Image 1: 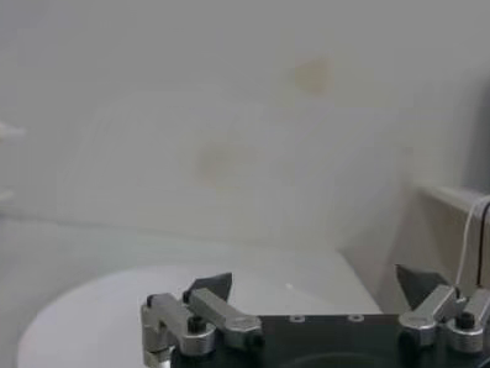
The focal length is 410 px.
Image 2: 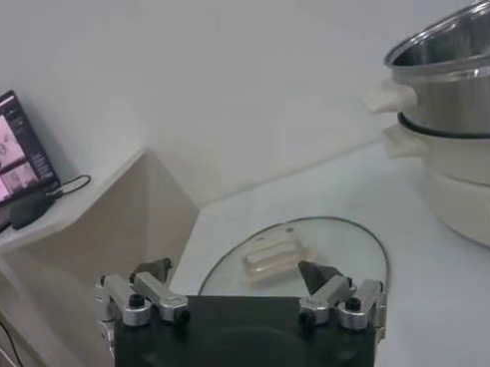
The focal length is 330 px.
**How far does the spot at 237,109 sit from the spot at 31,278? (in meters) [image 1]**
0.393 m

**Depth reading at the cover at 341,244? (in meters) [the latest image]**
0.498 m

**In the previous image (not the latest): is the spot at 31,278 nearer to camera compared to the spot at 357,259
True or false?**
True

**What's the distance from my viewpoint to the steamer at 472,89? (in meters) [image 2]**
0.296 m

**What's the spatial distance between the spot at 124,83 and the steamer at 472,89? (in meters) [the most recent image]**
0.686 m

